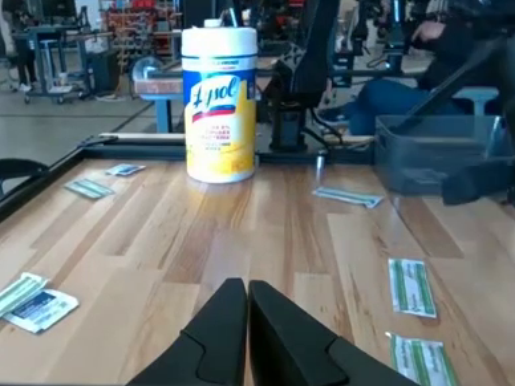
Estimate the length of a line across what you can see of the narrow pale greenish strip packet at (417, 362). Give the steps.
Physical size ≈ 4.1 cm
Edge pixels: (392, 358), (451, 368)
Size in the image = √((451 − 392)² + (368 − 358)²) = 60 px
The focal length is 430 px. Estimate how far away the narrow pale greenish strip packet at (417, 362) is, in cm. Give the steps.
Depth = focal length × physical size / size in the image = 430 × 4.1 / 60 = 29.4 cm
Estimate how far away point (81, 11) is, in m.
4.519
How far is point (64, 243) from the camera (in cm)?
48.9
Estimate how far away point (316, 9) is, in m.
0.596
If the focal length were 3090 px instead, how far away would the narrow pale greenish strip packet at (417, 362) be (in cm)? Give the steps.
Depth = focal length × physical size / size in the image = 3090 × 4.1 / 60 = 211.1 cm
